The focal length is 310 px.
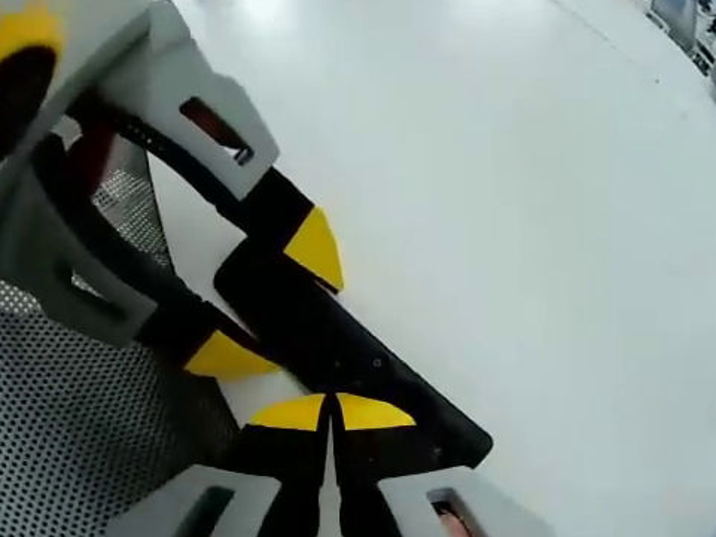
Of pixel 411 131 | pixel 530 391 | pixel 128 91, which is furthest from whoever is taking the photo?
pixel 411 131

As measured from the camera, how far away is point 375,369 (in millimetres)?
139

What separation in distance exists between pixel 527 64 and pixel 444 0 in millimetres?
133

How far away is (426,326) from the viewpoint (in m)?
0.145

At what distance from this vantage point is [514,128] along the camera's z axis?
17.8 cm

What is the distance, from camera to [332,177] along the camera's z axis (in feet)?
0.557

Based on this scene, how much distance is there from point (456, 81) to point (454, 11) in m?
0.138

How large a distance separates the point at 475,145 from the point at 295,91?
0.128m

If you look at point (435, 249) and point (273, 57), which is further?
point (273, 57)

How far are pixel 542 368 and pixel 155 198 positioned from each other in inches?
10.14

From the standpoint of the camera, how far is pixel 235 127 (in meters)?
0.083

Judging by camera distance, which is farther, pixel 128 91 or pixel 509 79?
pixel 509 79

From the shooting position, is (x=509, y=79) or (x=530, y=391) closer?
(x=530, y=391)

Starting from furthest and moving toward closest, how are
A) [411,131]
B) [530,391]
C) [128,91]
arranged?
1. [411,131]
2. [530,391]
3. [128,91]

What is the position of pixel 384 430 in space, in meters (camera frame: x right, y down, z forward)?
(0.009, 0.050, 0.088)

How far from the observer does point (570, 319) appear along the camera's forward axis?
143 mm

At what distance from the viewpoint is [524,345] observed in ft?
0.461

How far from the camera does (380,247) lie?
15.6 centimetres

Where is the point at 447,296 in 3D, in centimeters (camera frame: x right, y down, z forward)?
(4.3, 1.4, 14.8)

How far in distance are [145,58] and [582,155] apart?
0.819 ft

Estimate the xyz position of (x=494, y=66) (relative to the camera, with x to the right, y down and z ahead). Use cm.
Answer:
(11.7, -16.2, 20.0)

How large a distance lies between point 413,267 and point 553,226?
0.091 metres

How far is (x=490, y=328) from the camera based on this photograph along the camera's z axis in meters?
0.143
